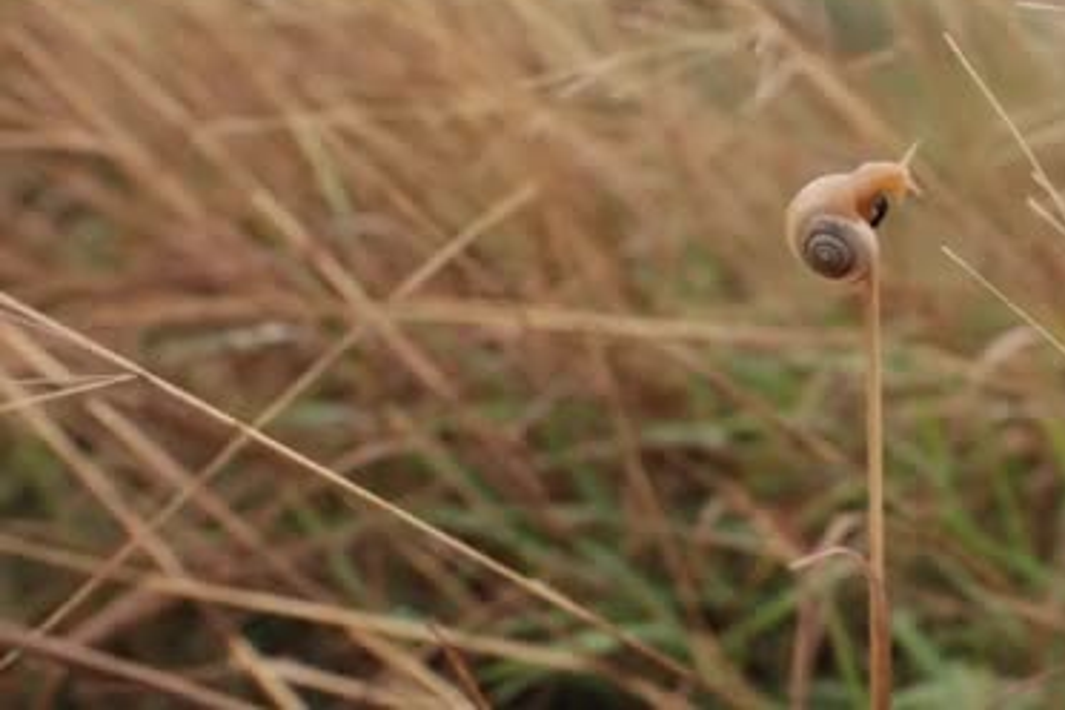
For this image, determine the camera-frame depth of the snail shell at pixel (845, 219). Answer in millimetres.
The depth is 270 millimetres.
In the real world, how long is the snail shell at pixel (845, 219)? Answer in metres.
About 0.016 metres, I think.
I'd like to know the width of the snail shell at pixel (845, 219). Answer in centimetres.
Roughly 1.1 centimetres.
